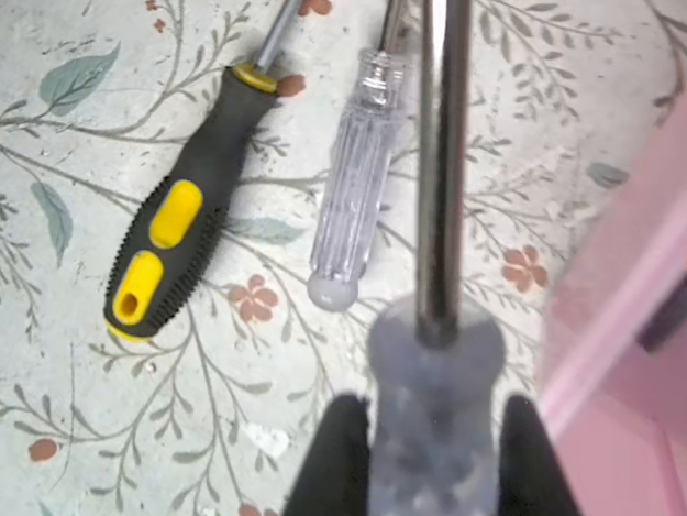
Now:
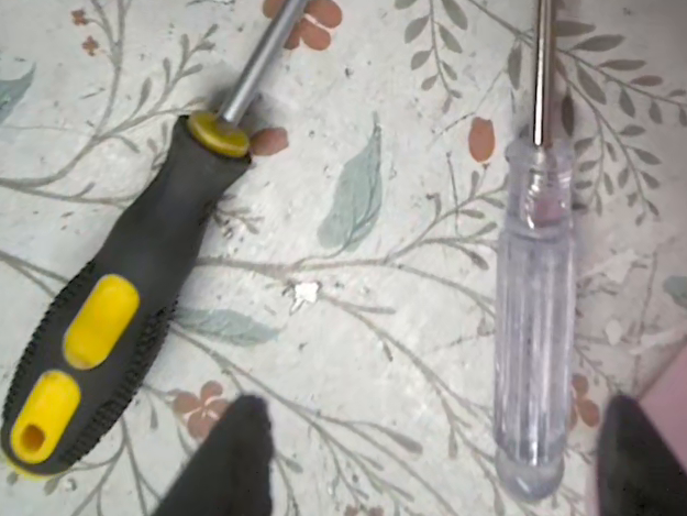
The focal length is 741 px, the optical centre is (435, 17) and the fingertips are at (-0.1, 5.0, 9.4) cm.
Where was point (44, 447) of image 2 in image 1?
[137, 311]
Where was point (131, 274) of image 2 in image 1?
[196, 179]
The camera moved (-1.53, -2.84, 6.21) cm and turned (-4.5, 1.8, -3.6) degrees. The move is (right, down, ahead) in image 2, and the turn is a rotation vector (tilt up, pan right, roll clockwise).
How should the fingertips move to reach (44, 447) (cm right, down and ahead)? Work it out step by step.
In image 1: (137, 311)
Lens distortion: small
With the camera's turn undone = (137, 311) rotated by (4.5, -1.8, 3.6) degrees = (102, 229)
Parallax in y = 229 - 447 = -218 px
Pixels from centre = 229 - 17 = 212 px
Depth = (focal length * move down - pixels from centre * move ahead) / parallax = (741 * (-2.84) - 212 * 6.21) / (-218) = (-2104.44 - 1316.52) / (-218) = -3420.96 / (-218) = 15.7 cm
Right of the camera ~ -8.3 cm
Down from the camera ~ 8.5 cm
Offset = (right, down, depth) - fingertips = (-8.3, 8.5, 15.7) - (-0.1, 5.0, 9.4) = (-8.2, 3.5, 6.3) cm
Is that point where the fingertips would close? no
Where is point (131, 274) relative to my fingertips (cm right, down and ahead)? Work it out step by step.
In image 1: (196, 179)
Lens distortion: small
With the camera's turn undone = (196, 179) rotated by (4.5, -1.8, 3.6) degrees = (165, 104)
Parallax in y = 104 - 274 = -170 px
Pixels from centre = 104 - 17 = 87 px
Depth = (focal length * move down - pixels from centre * move ahead) / parallax = (741 * (-2.84) - 87 * 6.21) / (-170) = (-2104.44 - 540.27) / (-170) = -2644.71 / (-170) = 15.6 cm
Right of the camera ~ -6.4 cm
Down from the camera ~ 5.0 cm
Offset = (right, down, depth) - fingertips = (-6.4, 5.0, 15.6) - (-0.1, 5.0, 9.4) = (-6.3, 0.0, 6.2) cm
Is that point where the fingertips would close? no
